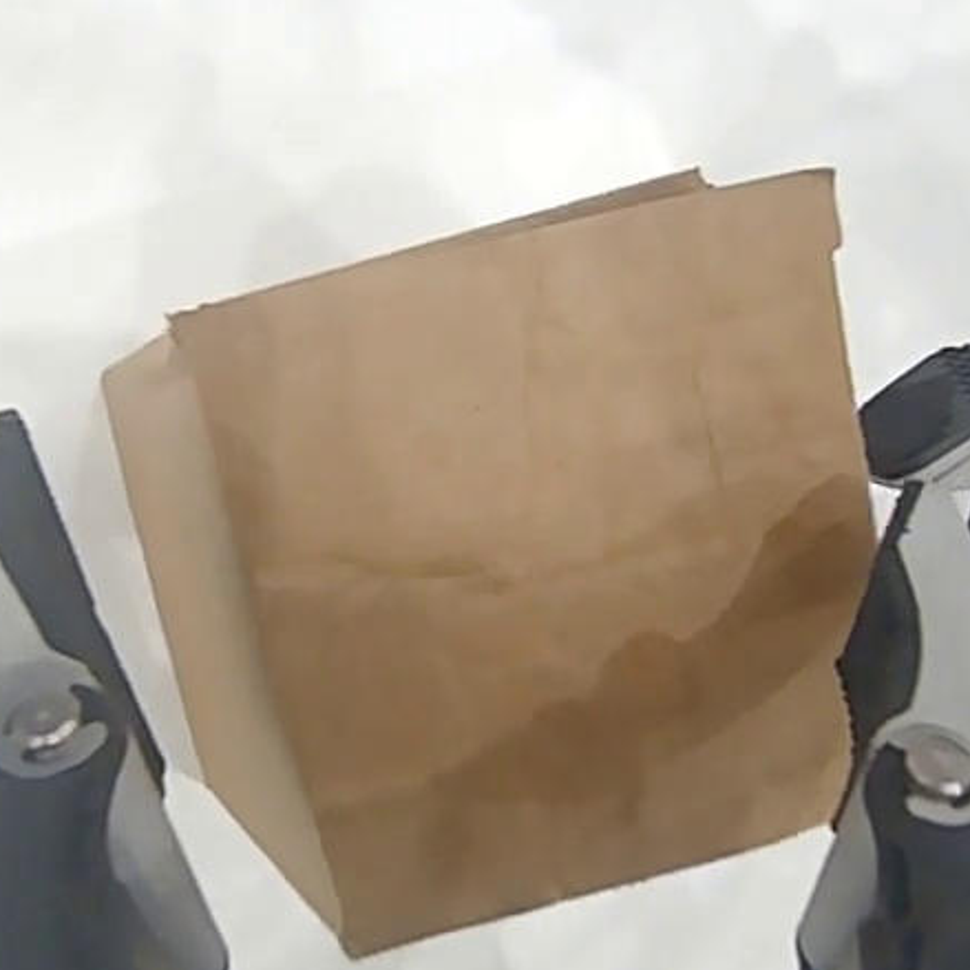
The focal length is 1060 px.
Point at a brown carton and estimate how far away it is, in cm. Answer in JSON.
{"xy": [526, 584], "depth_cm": 12.3}
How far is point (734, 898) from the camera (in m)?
0.26
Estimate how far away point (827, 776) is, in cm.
14.0
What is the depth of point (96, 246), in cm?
18.8
